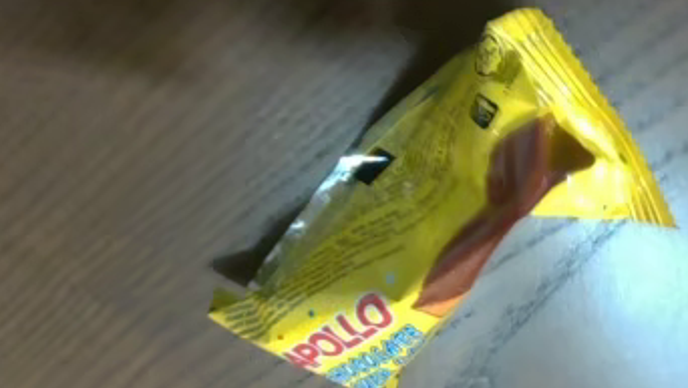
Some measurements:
1. Is it the point at <115, 139> or the point at <493, 244> that's farther from the camera?
The point at <115, 139>
2. distance from the point at <204, 47> to the point at <493, 244>? Give it in meters.
0.079 meters
3. How much more distant than the point at <419, 218> is the point at <320, 167>? Give it in meters.
0.025 meters
4. What's the camera depth reading for the point at <210, 234>? Give it in meters.
0.169 meters
